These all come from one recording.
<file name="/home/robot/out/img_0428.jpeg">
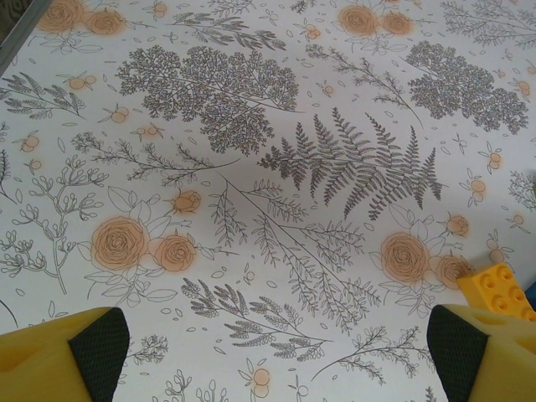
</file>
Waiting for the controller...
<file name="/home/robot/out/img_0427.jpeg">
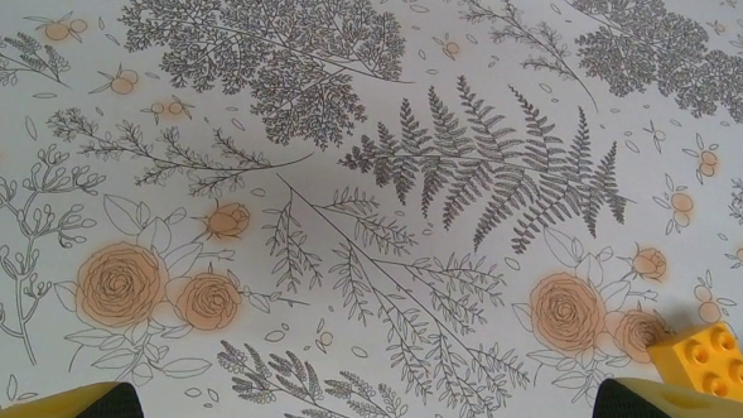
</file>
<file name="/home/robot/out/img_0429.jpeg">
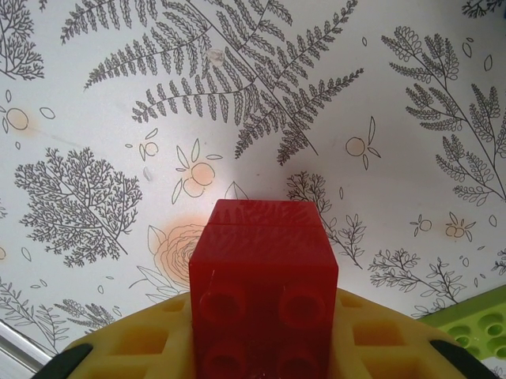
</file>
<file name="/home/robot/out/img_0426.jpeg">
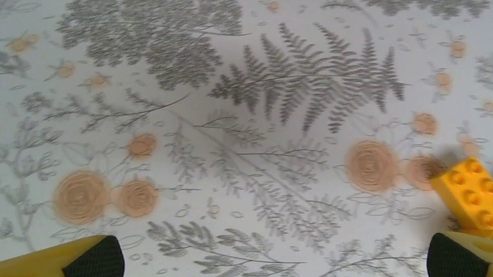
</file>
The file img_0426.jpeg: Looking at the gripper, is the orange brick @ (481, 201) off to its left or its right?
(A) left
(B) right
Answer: (B) right
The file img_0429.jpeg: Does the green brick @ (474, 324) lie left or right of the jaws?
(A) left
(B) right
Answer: (B) right
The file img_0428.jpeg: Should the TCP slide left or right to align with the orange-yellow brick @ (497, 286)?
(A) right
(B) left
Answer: (A) right
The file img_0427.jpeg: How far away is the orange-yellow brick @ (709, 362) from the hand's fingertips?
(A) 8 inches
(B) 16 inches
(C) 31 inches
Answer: (A) 8 inches
